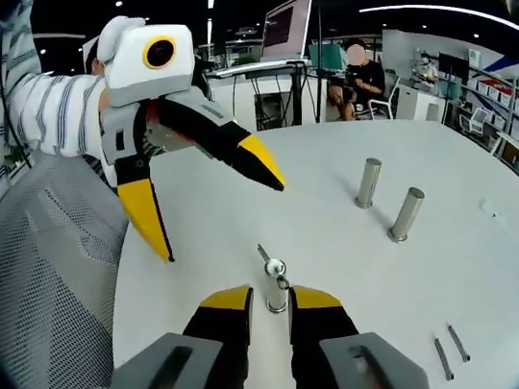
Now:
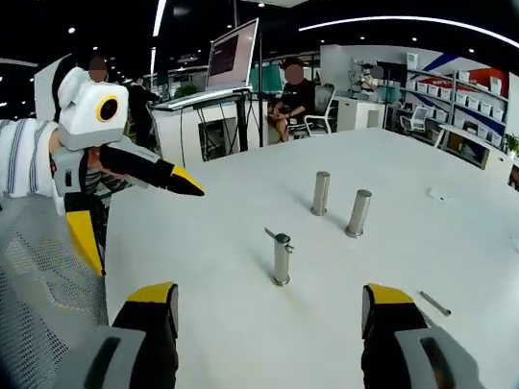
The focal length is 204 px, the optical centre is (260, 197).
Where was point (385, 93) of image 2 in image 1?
[446, 88]
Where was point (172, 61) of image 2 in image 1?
[230, 33]
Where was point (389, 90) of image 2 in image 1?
[450, 86]
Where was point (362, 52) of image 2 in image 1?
[425, 41]
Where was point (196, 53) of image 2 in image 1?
[255, 26]
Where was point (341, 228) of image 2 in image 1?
[384, 227]
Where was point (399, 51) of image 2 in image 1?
[461, 46]
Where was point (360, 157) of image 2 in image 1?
[417, 149]
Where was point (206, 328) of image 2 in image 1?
hidden
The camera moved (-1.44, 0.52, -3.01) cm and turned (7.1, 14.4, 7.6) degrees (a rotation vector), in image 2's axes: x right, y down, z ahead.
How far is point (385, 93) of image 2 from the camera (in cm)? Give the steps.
In image 1: (446, 88)
Lens distortion: too large to triangulate
Depth ≈ 291.7 cm
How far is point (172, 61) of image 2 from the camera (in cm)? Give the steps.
In image 1: (230, 33)
Lens distortion: too large to triangulate
Depth ≈ 406.3 cm
